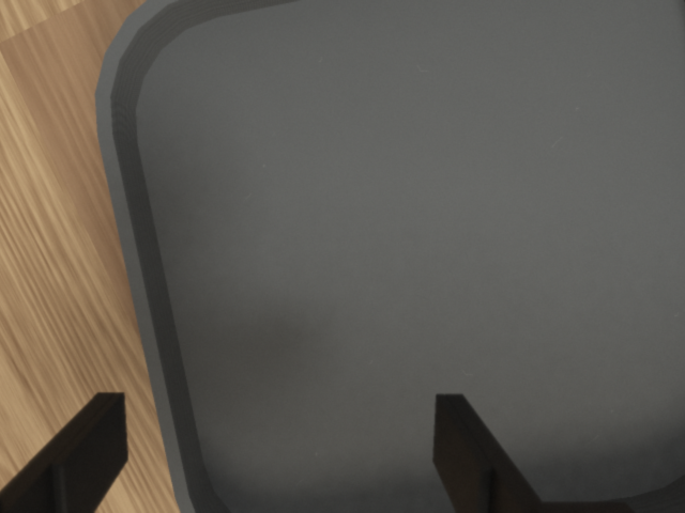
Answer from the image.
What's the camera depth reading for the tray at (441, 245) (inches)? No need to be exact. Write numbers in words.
Ten inches.
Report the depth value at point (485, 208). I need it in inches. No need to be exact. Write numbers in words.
Ten inches.
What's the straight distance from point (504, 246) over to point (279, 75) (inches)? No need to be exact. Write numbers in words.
Six inches.
